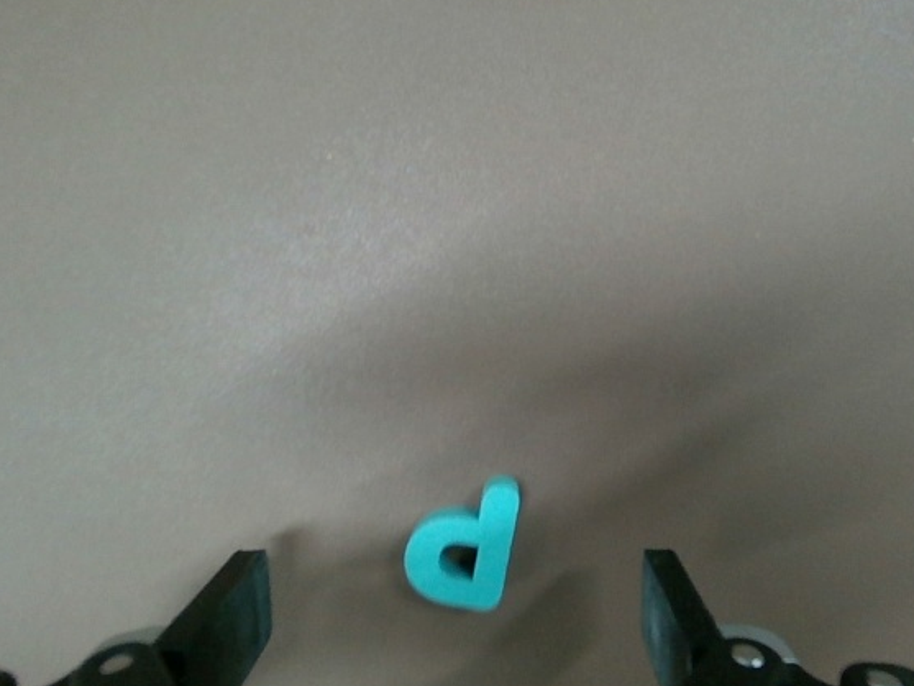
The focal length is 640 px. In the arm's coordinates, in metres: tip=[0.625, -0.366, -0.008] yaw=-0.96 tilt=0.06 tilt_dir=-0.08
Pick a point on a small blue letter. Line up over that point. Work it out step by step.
Small blue letter: at (435, 575)
Where the gripper would land: (457, 564)
Error right in the image ≈ -0.005 m
Error up in the image ≈ 0.001 m
Image right, in the arm's axes = (cos(yaw), sin(yaw)) = (cos(-0.96), sin(-0.96)) = (0.574, -0.819)
Image up, in the arm's axes = (-sin(yaw), cos(yaw)) = (0.819, 0.574)
Move = error right × image right + error up × image up = -0.005 × (0.574, -0.819) + 0.001 × (0.819, 0.574) = (-0.002, 0.005) m
New position = tip + move = (0.625, -0.366) + (-0.002, 0.005) = (0.623, -0.361) m
Distance to move = √((-0.002)² + 0.005²) = 0.005 m
Lined up to begin with (within 0.02 m)? 0.005 < 0.02, so yes
